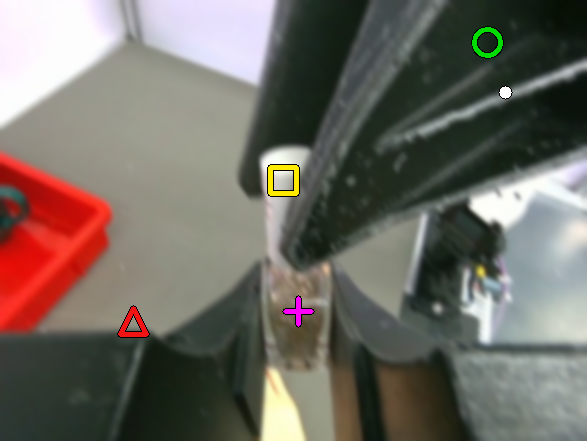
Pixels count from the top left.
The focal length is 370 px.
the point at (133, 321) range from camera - 45.5 cm
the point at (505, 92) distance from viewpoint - 7.4 cm
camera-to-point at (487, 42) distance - 7.0 cm
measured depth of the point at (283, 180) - 8.9 cm
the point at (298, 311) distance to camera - 10.2 cm
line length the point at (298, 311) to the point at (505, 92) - 7.2 cm
